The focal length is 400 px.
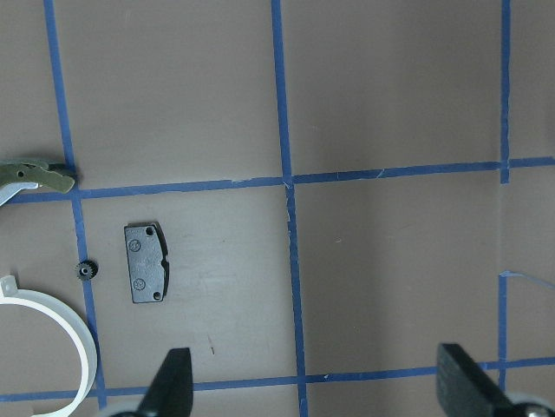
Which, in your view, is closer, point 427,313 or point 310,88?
point 310,88

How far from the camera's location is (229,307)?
47.1cm

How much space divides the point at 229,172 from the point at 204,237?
80mm

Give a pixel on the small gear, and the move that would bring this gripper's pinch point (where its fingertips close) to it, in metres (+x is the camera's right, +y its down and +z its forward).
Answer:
(84, 270), offset (-0.234, 0.011, 0.296)

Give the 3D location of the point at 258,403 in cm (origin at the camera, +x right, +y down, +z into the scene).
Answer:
(-2.5, 23.4, 48.7)

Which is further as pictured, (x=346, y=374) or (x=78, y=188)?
(x=346, y=374)

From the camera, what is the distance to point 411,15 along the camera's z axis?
0.427m

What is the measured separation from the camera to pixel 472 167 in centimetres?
45.0

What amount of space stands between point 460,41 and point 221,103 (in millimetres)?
265

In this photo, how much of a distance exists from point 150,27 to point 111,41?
4.5 cm

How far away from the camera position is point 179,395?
0.422ft

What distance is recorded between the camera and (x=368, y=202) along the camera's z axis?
1.491 feet

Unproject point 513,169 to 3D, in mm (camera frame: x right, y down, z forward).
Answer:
(262, -45, 450)

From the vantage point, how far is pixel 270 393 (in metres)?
0.486

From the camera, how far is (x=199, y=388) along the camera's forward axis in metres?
0.485

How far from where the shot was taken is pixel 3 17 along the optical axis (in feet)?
1.394

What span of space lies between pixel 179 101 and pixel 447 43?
0.295m
